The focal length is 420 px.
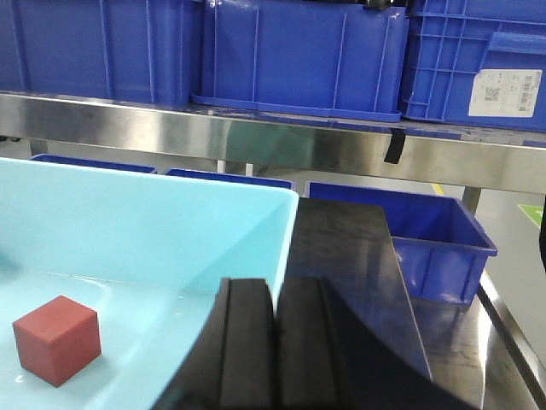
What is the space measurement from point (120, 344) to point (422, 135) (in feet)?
1.348

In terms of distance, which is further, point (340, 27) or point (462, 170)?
point (340, 27)

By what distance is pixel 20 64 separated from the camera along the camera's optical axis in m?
0.618

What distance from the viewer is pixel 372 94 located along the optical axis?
2.260 ft

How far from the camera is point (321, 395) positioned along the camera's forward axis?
71 mm

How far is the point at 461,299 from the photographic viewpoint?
106.2cm

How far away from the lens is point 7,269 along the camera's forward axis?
0.364m

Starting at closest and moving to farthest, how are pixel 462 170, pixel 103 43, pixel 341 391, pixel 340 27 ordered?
pixel 341 391
pixel 462 170
pixel 103 43
pixel 340 27

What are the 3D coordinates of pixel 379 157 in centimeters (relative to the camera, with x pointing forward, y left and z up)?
(53.3, -13.2, 4.3)

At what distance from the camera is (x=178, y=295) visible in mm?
347

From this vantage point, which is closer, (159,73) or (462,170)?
(462,170)

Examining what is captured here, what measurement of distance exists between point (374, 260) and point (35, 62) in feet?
1.812

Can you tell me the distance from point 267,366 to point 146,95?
604 mm

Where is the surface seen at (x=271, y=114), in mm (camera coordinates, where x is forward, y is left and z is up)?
(669, 4, 123)

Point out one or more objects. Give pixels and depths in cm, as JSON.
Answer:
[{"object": "tub", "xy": [171, 231], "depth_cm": 33.8}, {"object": "red cube", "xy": [56, 339], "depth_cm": 24.9}]

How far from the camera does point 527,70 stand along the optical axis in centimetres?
66.5

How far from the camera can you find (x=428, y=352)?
916 mm

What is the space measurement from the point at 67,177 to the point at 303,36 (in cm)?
46.7
